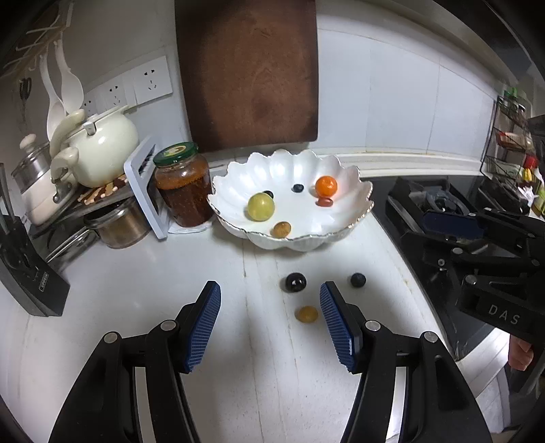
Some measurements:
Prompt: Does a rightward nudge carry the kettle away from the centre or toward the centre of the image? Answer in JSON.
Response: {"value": "toward the centre"}

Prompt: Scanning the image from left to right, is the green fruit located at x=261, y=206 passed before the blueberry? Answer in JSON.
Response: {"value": "yes"}

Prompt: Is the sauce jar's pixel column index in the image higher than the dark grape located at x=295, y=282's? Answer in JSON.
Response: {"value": "no"}

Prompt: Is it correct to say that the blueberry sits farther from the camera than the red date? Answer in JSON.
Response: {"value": "no"}

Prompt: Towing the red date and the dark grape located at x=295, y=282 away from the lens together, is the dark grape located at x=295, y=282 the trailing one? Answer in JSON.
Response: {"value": "yes"}

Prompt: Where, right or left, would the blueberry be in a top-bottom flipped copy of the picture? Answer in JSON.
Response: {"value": "right"}

